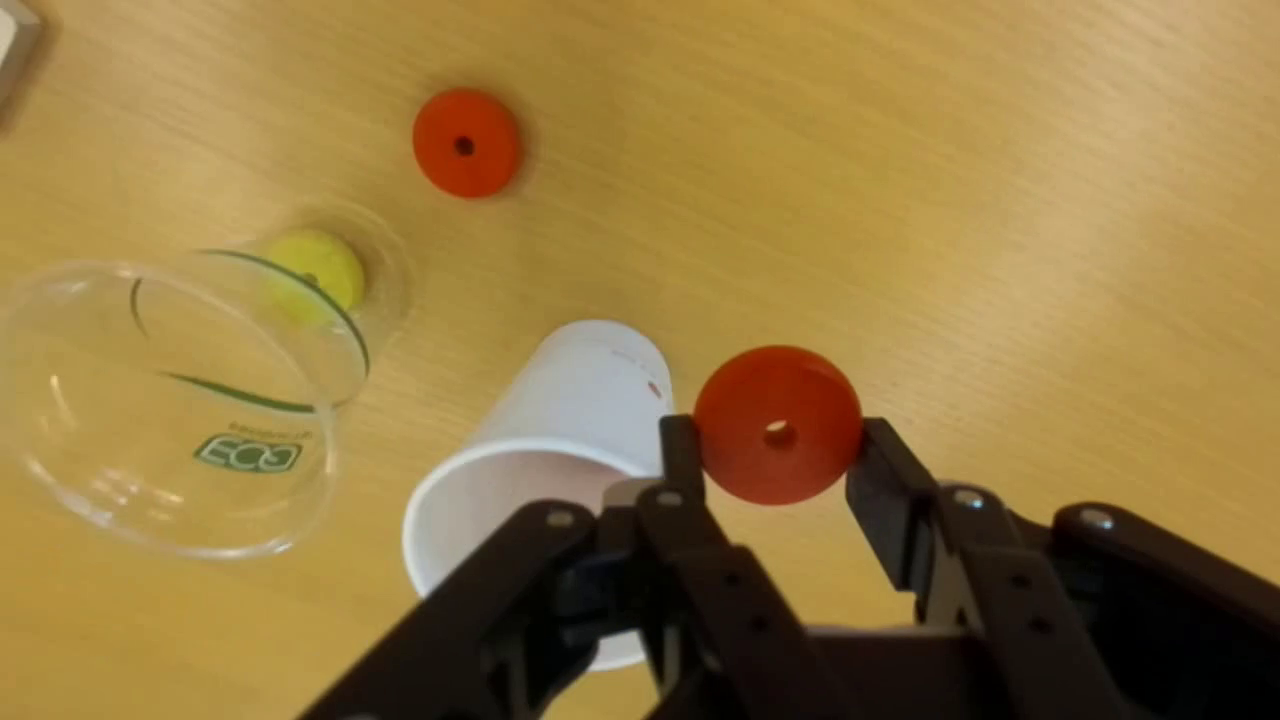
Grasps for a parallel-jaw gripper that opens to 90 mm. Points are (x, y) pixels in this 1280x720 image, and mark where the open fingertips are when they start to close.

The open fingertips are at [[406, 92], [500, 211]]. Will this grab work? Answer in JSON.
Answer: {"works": true}

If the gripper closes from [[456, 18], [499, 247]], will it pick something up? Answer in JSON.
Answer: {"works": false, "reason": "blocked"}

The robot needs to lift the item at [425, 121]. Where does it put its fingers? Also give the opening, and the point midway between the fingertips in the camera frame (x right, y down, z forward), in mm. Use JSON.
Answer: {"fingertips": [[413, 69], [524, 207]], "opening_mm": 59, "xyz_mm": [-61, -79, 261]}

